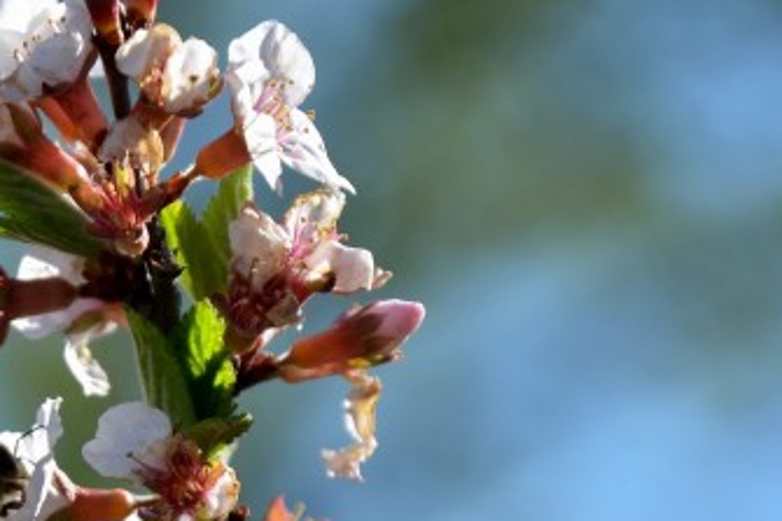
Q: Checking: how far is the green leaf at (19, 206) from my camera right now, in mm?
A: 187 mm
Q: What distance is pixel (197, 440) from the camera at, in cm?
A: 17.6 cm
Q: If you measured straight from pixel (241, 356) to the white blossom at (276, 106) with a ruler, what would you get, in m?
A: 0.019 m
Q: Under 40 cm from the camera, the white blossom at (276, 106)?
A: Yes
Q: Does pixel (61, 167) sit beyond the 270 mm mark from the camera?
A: No
